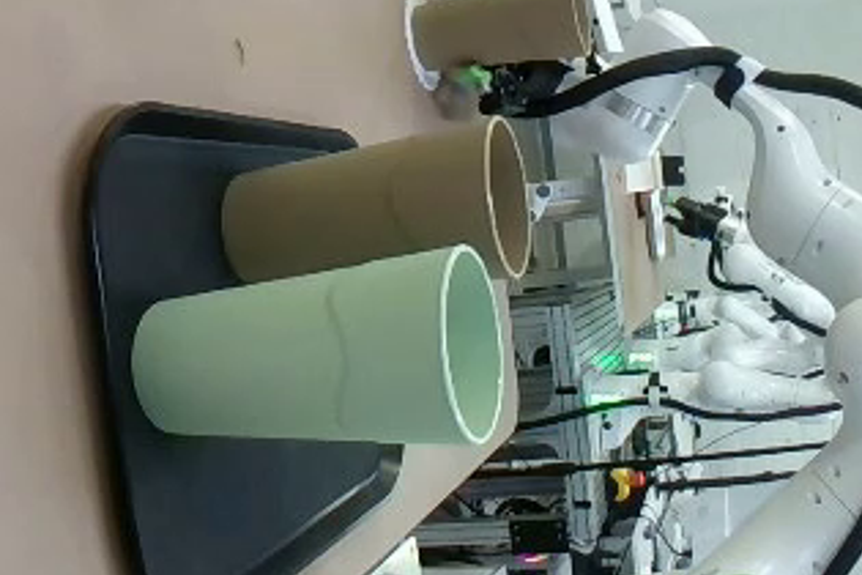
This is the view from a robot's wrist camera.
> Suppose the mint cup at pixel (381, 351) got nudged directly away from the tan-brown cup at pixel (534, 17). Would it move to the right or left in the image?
Left
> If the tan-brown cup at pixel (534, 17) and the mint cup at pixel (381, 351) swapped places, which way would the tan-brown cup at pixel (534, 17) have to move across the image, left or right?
Left
